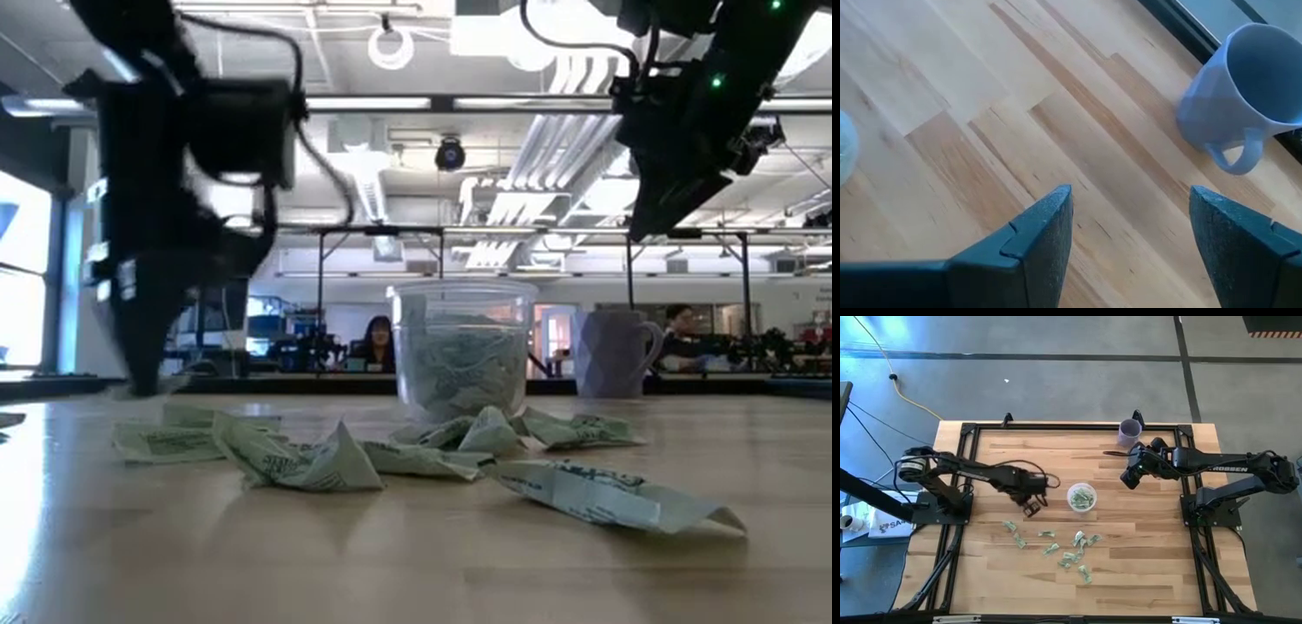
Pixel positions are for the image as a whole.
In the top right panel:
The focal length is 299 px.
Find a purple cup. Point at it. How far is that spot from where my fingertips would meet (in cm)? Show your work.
Where the fingertips would meet: at (1135, 196), depth ≈ 10.9 cm
Purple cup: at (1259, 89), depth ≈ 27.2 cm
Ahead = object depth − fingertip depth = 27.2 − 10.9 = 16.3 cm
Right of the fingertips ≈ 12.9 cm
Down from the fingertips ≈ -7.0 cm
Total distance = √(ahead² + right² + down²) = √(16.3² + 12.9² + (-7.0)²) = 21.9 cm
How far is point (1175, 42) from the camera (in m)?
0.33
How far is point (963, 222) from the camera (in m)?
0.23
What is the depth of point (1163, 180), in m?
0.28
